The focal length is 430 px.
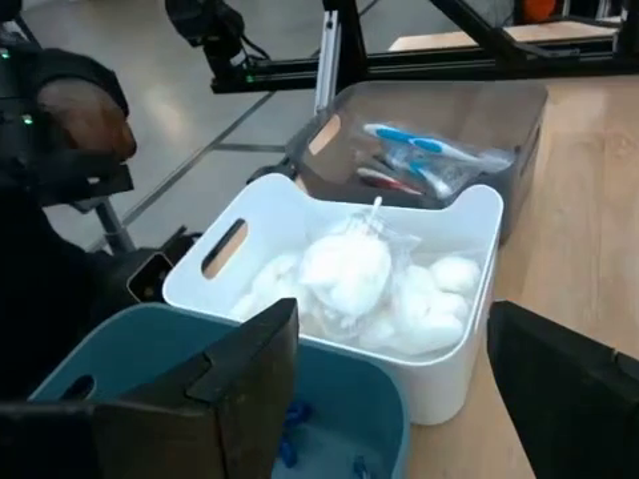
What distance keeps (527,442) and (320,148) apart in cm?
34.7

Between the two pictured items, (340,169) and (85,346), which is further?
(340,169)

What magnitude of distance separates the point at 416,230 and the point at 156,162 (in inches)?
102.34

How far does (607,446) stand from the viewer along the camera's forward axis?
0.196 ft

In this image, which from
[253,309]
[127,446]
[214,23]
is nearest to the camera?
[127,446]

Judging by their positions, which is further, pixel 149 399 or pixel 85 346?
pixel 85 346

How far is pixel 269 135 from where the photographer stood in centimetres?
250.7

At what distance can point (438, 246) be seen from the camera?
0.964 ft

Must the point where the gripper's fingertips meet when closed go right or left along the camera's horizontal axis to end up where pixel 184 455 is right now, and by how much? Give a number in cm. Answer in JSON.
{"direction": "left", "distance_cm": 3.3}

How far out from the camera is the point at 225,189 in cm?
216.9

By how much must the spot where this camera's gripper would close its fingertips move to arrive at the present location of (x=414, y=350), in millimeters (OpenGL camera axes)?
(40, -49, -150)

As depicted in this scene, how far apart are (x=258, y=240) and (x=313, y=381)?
145 millimetres

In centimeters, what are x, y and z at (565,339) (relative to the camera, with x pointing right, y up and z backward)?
(4.6, -1.9, -7.7)

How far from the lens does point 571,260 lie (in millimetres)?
304

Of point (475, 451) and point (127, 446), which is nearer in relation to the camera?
point (127, 446)

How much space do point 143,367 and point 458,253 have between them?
22.3cm

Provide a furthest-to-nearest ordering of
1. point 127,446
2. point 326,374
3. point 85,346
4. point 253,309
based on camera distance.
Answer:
point 253,309
point 85,346
point 326,374
point 127,446

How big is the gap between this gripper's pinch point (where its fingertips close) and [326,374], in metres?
0.127

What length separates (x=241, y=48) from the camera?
72.6 centimetres

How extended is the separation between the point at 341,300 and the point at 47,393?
0.175 meters

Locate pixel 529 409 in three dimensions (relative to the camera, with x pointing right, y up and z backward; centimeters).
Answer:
(4.1, -3.3, -8.1)

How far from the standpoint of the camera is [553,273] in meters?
0.300

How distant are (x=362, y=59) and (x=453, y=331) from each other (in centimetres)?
47.9

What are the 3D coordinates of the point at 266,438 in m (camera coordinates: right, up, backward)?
(-0.010, -0.037, -0.080)

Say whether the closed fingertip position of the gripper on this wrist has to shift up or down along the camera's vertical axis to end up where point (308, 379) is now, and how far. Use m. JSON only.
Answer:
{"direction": "down", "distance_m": 0.058}

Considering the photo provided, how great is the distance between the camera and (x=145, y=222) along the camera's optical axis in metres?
2.155

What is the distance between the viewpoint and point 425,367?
0.190 metres
